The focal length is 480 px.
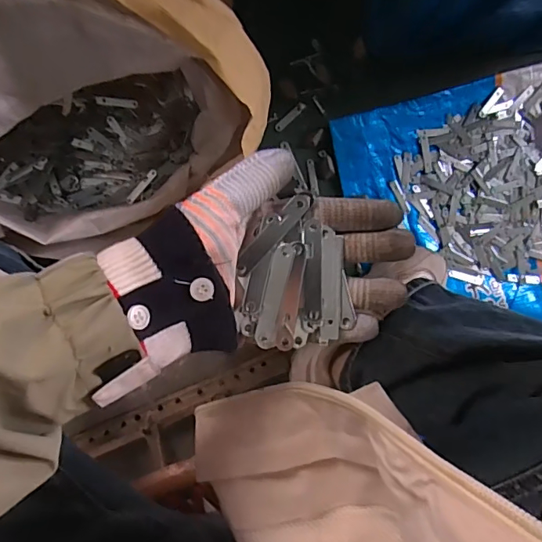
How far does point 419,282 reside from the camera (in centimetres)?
56.9

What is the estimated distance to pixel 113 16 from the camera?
1.410ft

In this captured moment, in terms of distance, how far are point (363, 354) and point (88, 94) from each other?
46.5 centimetres

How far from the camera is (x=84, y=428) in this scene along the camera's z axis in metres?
0.63

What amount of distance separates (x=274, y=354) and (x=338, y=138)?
301 mm

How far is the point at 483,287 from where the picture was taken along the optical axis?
69.2 cm

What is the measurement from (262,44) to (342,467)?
0.56 m

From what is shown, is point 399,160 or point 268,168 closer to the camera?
point 268,168

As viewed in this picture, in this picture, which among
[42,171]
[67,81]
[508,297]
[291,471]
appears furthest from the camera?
[508,297]

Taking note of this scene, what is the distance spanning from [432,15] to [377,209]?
399 mm

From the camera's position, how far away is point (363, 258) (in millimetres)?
261

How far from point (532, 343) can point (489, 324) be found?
0.238 ft

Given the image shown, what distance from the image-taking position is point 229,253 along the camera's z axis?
0.774ft

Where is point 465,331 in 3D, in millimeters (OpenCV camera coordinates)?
(181, 57, 450)

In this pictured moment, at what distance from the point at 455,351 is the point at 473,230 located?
30.3cm

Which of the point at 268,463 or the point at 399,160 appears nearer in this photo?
the point at 268,463

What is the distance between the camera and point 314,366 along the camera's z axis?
59.9cm

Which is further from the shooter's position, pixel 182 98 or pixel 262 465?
pixel 182 98

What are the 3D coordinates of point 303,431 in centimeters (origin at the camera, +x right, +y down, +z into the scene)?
(1.9, 9.3, 27.7)

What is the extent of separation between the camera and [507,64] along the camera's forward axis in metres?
0.70

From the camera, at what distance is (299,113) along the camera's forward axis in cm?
65.1

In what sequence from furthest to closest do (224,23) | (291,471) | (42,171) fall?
1. (42,171)
2. (224,23)
3. (291,471)

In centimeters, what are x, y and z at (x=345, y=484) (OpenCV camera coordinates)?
(4.3, 12.2, 27.7)
